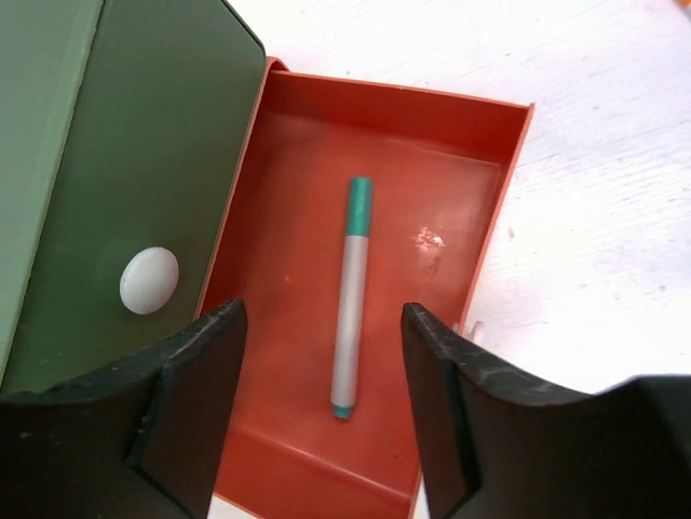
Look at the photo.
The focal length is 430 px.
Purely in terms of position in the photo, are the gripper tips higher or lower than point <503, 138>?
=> lower
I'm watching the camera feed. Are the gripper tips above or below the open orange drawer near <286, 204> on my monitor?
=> below
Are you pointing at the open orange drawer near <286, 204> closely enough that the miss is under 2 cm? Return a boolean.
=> false
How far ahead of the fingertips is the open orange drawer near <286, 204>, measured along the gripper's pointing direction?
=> 9.2 cm
